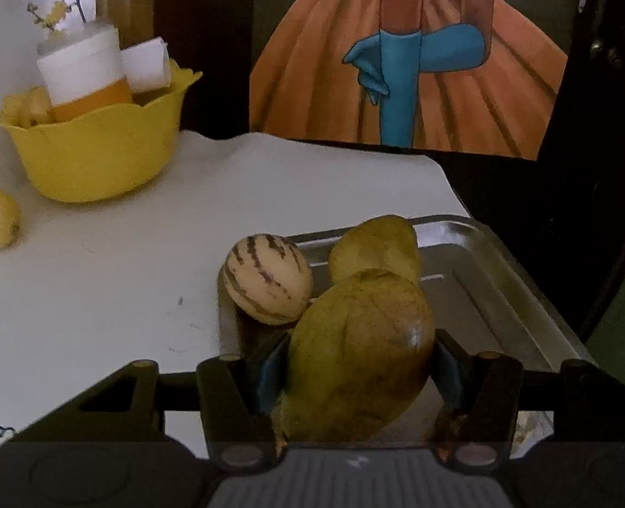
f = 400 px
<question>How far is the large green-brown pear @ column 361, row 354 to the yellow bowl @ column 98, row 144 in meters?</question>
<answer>It comes to 0.281 m.</answer>
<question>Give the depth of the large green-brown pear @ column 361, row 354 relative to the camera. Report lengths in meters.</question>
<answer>That's 0.118 m.</answer>
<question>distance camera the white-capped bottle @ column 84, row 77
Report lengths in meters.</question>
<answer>Close to 0.282 m.</answer>
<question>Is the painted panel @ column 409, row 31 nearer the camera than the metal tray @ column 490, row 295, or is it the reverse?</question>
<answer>Going with the metal tray.</answer>
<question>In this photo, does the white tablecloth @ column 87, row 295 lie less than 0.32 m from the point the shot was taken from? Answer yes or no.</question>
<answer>Yes.</answer>
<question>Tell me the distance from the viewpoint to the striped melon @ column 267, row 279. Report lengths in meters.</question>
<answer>That's 0.217 m.</answer>
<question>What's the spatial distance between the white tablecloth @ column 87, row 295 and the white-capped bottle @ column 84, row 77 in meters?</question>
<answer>~0.187 m</answer>
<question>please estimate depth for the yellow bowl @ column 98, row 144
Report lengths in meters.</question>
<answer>About 0.285 m from the camera.</answer>
